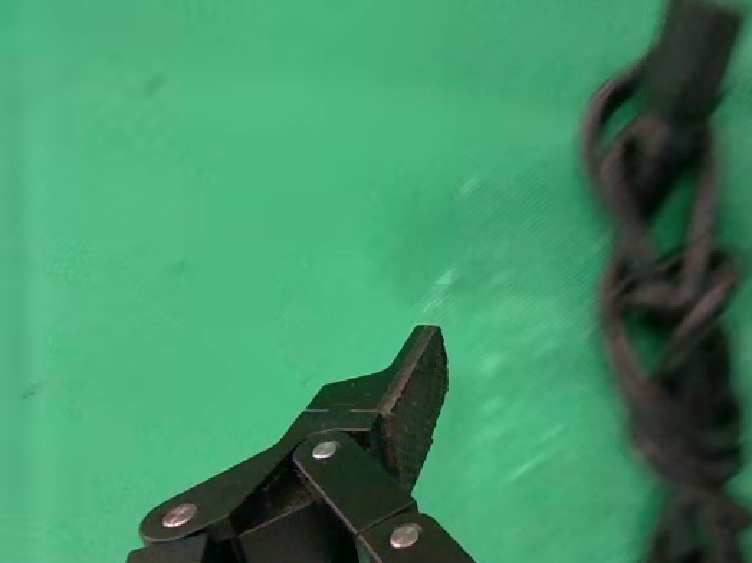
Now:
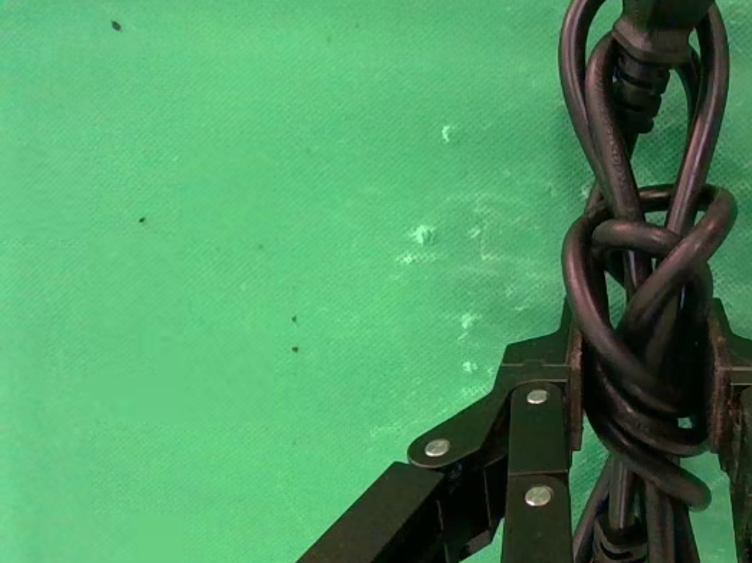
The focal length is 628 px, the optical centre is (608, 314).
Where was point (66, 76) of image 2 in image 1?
[99, 133]
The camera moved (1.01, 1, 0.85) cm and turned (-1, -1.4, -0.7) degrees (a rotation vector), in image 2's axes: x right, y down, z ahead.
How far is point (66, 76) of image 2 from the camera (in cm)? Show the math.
In image 1: (99, 133)
Lens distortion: small
With the camera's turn undone = (99, 133) rotated by (1, 1.4, 0.7) degrees = (124, 119)
Shift in x = 124 - 66 = 58 px
Pixels from centre = 124 - 608 = -484 px
Depth = (focal length × move right - pixels from centre × move ahead) / shift = (628 × 1.01 - (-484) × 0.85) / 58 = (634.28 - (-411.4)) / 58 = 1045.68 / 58 = 18.0 cm
